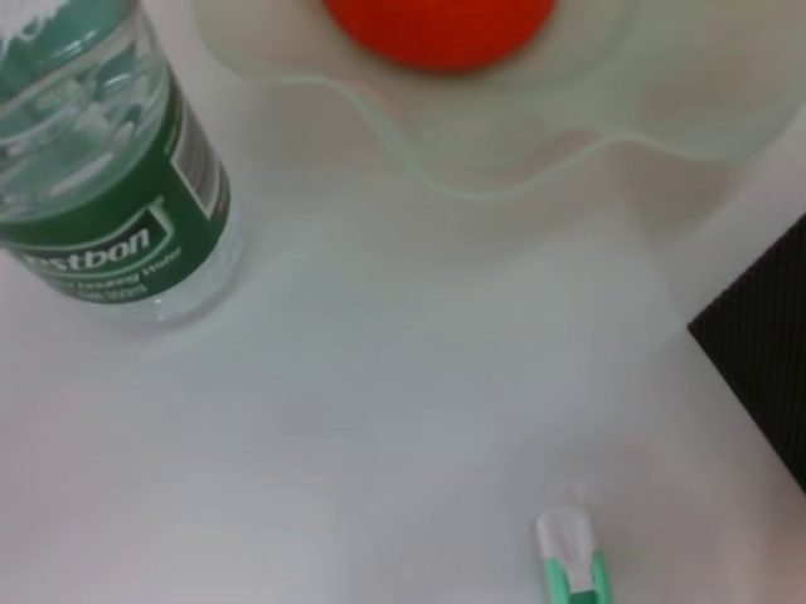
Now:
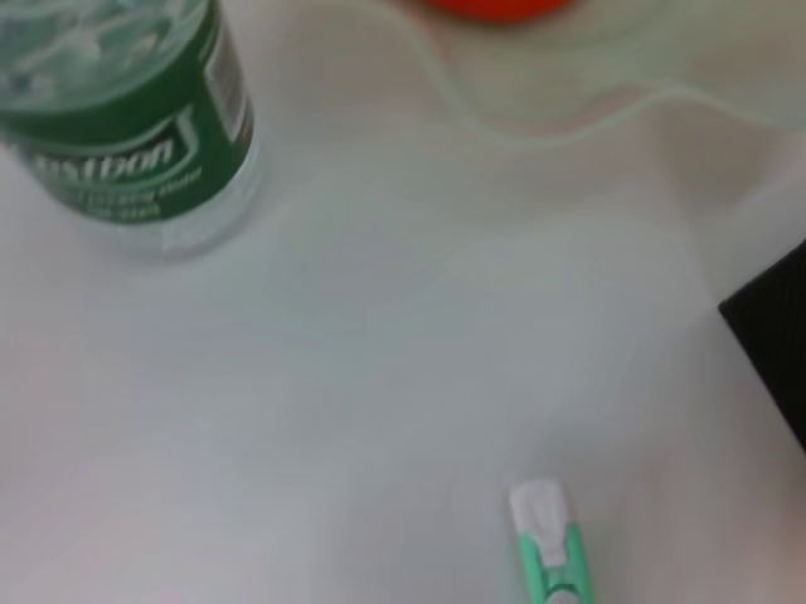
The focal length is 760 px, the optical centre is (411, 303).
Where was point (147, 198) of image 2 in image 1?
[133, 279]
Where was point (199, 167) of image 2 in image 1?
[178, 248]
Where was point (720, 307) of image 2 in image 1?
[689, 327]
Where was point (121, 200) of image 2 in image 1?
[108, 284]
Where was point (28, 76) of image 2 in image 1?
[6, 193]
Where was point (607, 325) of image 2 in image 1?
[582, 352]
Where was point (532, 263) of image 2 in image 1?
[506, 299]
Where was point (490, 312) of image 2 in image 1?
[469, 350]
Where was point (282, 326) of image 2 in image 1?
[274, 381]
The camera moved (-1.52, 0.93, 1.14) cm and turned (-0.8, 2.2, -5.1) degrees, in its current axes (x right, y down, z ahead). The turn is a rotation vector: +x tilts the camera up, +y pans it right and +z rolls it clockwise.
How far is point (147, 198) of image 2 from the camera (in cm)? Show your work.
Match in image 1: (133, 279)
Lens distortion: small
Corrected for the turn = (133, 279) rotated by (0.8, -2.2, 5.1) degrees = (103, 242)
Parallax in x = 103 − 147 = -44 px
Pixels from centre = 103 − 411 = -308 px
Depth = (focal length × move right − pixels from centre × move ahead) / parallax = (760 × (-1.52) − (-308) × 1.14) / (-44) = (-1155.2 − (-351.12)) / (-44) = -804.08 / (-44) = 18.3 cm
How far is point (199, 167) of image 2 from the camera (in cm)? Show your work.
Match in image 1: (178, 248)
Lens distortion: small
Corrected for the turn = (178, 248) rotated by (0.8, -2.2, 5.1) degrees = (152, 214)
Parallax in x = 152 − 199 = -47 px
Pixels from centre = 152 − 411 = -259 px
Depth = (focal length × move right − pixels from centre × move ahead) / parallax = (760 × (-1.52) − (-259) × 1.14) / (-47) = (-1155.2 − (-295.26)) / (-47) = -859.94 / (-47) = 18.3 cm
